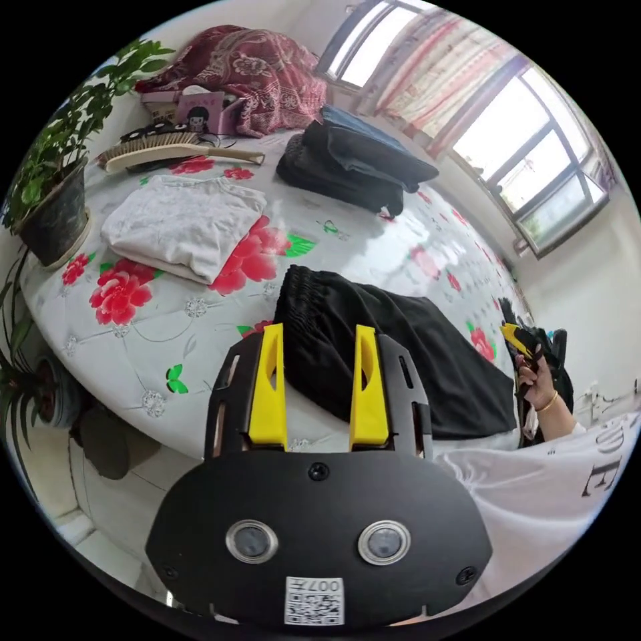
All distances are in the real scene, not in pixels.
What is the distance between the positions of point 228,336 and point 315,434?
20.8 cm

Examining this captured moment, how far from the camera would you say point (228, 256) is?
32.3cm

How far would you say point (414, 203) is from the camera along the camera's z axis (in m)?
0.906

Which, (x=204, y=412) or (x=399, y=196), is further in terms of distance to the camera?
(x=399, y=196)

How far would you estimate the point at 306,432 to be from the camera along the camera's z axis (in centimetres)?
26.2

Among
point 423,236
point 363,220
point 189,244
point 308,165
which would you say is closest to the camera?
point 189,244

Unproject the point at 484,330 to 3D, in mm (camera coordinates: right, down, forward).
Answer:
(731, 21, 671)

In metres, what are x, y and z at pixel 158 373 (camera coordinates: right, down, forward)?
(-0.247, 0.072, 0.209)

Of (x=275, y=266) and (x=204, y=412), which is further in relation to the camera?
(x=275, y=266)

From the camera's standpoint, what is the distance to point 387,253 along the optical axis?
0.542 metres

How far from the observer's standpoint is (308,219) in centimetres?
46.0

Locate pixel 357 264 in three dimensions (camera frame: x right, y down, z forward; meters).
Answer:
(0.085, -0.158, 0.463)

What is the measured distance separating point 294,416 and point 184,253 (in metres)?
0.332

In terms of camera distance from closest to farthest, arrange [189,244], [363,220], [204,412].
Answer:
[204,412]
[189,244]
[363,220]

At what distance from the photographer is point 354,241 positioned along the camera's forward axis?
0.498 metres

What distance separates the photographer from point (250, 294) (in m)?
0.322

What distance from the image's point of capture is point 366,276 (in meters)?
0.458

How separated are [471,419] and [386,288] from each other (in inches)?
17.47

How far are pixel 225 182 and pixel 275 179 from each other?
0.197m

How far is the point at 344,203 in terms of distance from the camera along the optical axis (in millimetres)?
571

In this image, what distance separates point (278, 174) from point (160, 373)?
652 mm

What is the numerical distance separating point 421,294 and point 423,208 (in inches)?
32.30

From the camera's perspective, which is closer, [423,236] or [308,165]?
[308,165]
